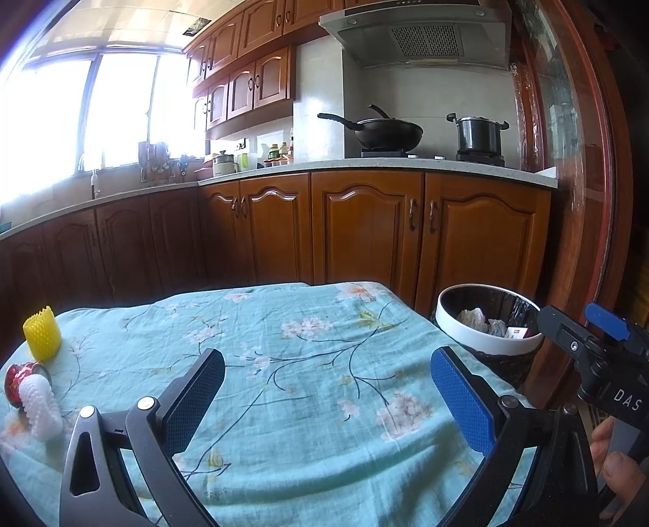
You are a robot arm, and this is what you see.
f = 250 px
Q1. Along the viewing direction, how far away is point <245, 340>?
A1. 36.2 centimeters.

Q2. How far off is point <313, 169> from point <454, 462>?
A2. 107.0 centimeters.

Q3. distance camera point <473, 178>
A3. 70.9 centimeters.

